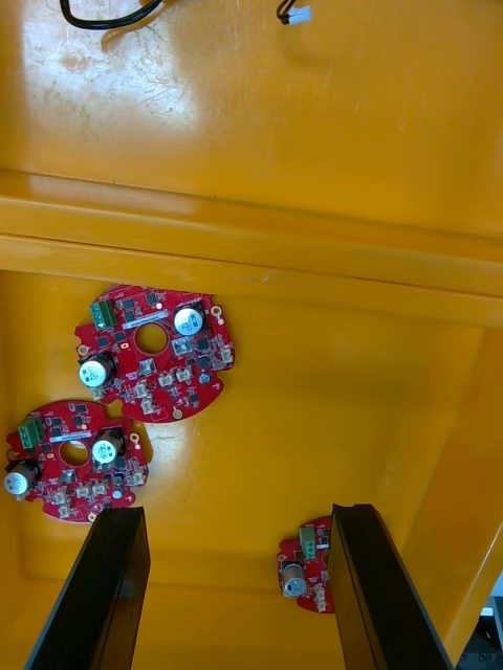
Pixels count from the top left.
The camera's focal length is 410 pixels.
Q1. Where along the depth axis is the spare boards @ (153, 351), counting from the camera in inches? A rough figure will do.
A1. 10 in

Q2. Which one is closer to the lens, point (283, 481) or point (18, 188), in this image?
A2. point (18, 188)

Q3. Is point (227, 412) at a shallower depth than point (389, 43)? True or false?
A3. false

